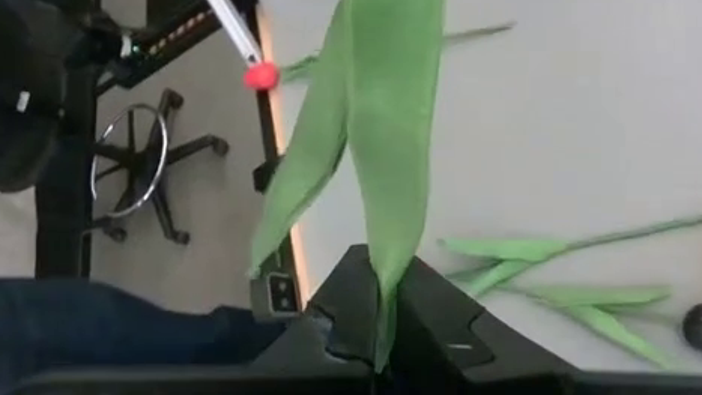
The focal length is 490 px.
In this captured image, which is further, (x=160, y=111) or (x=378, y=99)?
(x=160, y=111)

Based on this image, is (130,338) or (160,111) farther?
(160,111)

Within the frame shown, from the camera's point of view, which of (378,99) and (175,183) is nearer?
(378,99)

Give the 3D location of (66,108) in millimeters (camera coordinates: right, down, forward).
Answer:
(-877, -274, 1459)

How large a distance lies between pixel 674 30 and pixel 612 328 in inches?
9.82

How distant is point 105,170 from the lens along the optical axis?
2028 mm

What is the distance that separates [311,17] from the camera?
24.10 inches

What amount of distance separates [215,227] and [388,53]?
1754 millimetres

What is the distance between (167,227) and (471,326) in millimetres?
1884

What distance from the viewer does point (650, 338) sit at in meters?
0.365

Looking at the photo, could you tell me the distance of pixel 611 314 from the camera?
1.250ft

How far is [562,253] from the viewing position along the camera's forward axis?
408 millimetres

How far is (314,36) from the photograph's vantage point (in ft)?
1.976

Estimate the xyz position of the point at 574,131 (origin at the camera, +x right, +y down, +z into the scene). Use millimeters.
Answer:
(195, -58, 425)

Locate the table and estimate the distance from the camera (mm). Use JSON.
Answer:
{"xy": [638, 72], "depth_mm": 409}

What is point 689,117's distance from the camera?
383 mm

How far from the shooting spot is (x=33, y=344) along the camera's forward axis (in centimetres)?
64.0

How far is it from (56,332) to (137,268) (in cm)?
132.5
